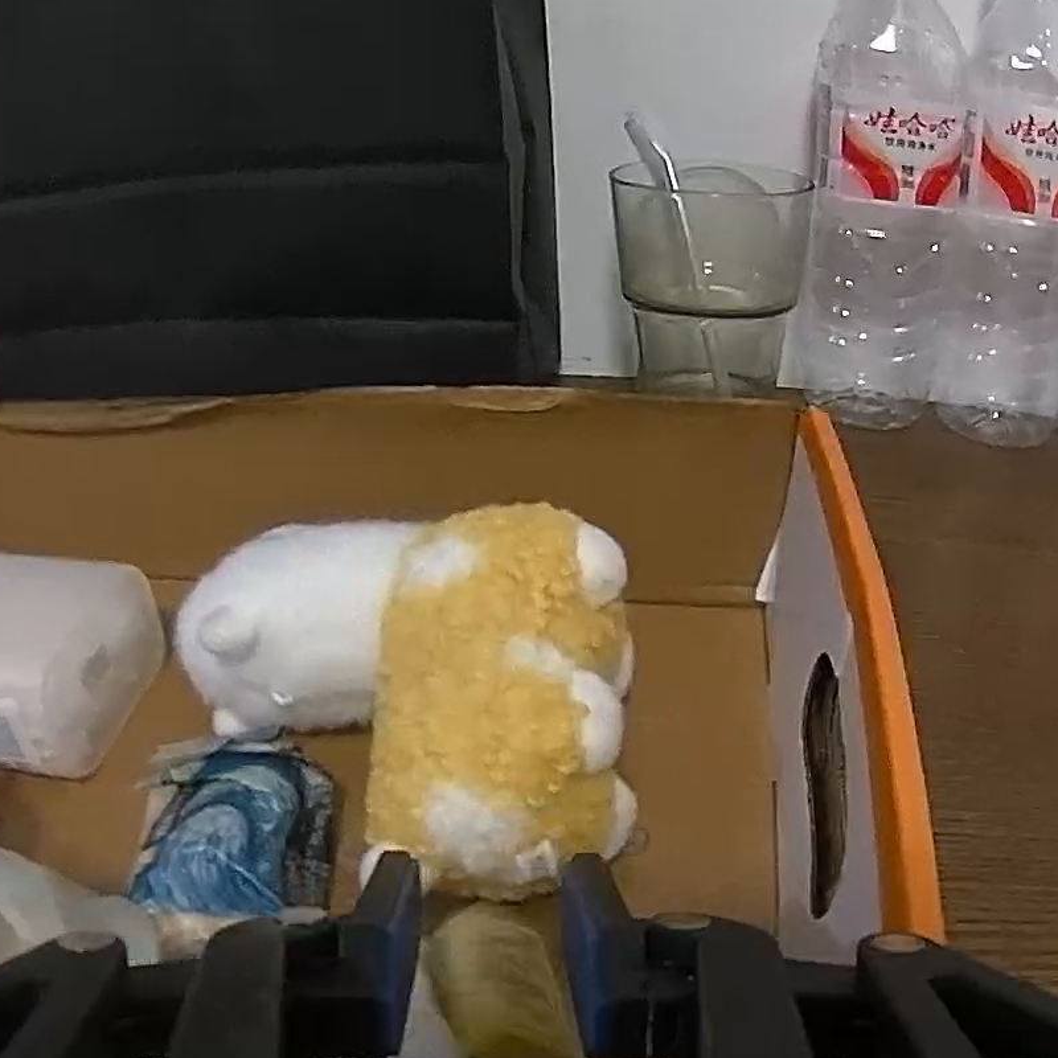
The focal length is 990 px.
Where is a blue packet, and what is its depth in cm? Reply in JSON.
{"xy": [233, 835], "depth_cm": 20.9}
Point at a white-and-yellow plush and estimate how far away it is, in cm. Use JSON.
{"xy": [478, 669], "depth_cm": 20.7}
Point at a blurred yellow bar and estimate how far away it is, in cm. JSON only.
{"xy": [497, 987], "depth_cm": 17.3}
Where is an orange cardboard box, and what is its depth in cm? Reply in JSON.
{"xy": [881, 643], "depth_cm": 17.7}
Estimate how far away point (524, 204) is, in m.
0.341
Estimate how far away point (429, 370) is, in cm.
37.5
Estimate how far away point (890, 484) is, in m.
0.377
